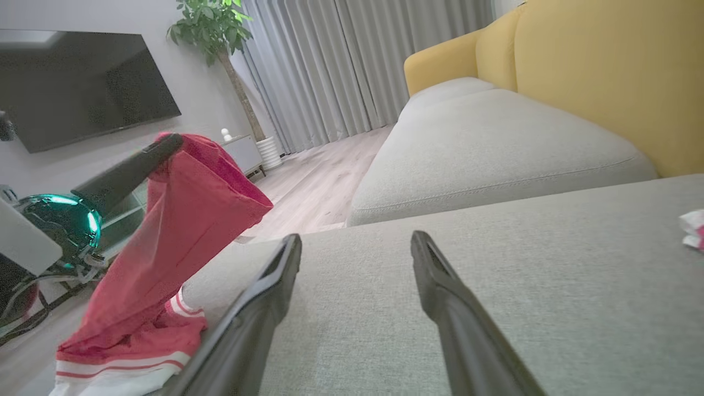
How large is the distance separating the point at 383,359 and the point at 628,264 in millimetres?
192

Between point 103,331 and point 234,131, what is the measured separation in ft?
11.17

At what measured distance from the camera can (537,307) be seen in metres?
0.19

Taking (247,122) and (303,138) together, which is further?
(303,138)

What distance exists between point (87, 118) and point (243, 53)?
7.530ft

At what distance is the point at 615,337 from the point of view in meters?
0.15

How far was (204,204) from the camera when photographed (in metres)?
0.23

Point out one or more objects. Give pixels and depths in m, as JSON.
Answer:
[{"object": "garment", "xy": [181, 231], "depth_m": 0.227}, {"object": "potted plant", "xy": [212, 27], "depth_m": 2.683}, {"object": "television", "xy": [83, 82], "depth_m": 1.829}]

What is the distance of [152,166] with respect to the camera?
7.95 inches

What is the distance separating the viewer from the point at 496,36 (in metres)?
1.41

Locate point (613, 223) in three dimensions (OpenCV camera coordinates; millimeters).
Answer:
(235, 2, 237)

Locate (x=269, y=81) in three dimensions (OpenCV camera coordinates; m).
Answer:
(-1.122, -1.888, 3.634)

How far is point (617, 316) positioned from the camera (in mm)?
162

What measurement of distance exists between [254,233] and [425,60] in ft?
6.83

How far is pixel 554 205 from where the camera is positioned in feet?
0.97

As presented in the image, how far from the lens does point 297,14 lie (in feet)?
10.42

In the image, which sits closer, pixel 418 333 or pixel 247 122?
pixel 418 333

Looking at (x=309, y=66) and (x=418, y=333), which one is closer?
(x=418, y=333)
